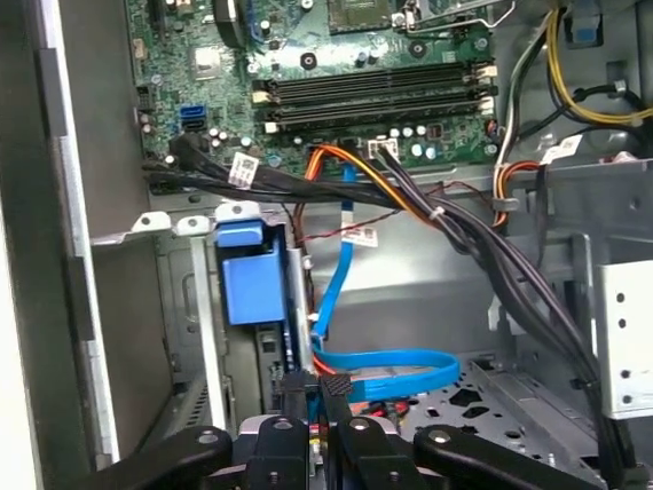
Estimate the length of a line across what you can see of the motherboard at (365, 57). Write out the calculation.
Actual size ~ 24.9 cm
Opposite edges: (132, 57), (492, 57)
Apparent size = 492 - 132 = 360 px
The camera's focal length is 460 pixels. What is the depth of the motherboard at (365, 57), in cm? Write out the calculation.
Distance = focal length * actual size / apparent size = 460 * 24.9 / 360 = 31.8 cm
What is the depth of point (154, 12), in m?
0.307
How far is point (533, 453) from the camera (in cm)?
22.6
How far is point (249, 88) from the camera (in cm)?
31.6
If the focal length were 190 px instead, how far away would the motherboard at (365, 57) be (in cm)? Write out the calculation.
Distance = focal length * actual size / apparent size = 190 * 24.9 / 360 = 13.1 cm
